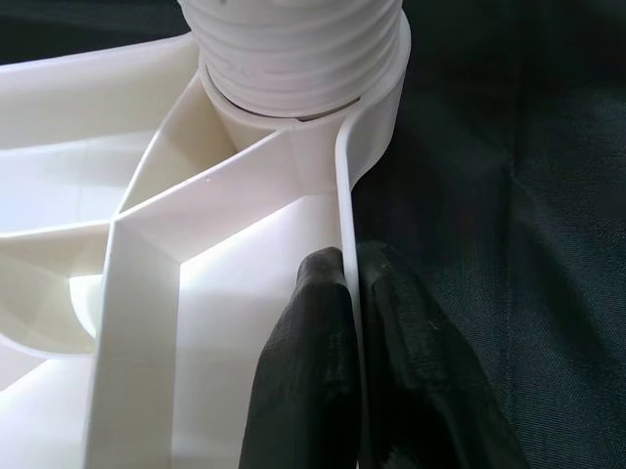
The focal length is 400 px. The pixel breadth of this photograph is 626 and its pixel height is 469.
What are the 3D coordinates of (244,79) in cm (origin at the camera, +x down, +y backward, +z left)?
(-4.1, -10.4, 2.0)

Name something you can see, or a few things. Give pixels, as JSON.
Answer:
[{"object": "corner socket", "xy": [377, 108]}]

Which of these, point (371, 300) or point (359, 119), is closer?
point (371, 300)

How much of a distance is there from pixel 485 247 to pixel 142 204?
0.365 feet

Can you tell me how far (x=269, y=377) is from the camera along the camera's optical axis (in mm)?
61

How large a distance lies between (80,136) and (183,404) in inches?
5.31

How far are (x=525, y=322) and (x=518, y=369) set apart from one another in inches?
0.57

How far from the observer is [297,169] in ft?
0.423

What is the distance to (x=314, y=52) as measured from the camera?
93mm

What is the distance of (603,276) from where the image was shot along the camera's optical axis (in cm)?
11.8

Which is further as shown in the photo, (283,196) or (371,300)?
(283,196)

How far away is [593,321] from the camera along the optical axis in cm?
11.2

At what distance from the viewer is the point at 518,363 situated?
0.113 metres

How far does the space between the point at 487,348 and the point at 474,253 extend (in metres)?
0.030

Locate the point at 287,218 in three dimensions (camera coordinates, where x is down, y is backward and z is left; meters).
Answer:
(-0.005, -0.146, 0.011)

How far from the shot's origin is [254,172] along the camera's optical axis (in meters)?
0.125

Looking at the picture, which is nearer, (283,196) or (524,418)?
(524,418)

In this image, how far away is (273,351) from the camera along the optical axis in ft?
0.212
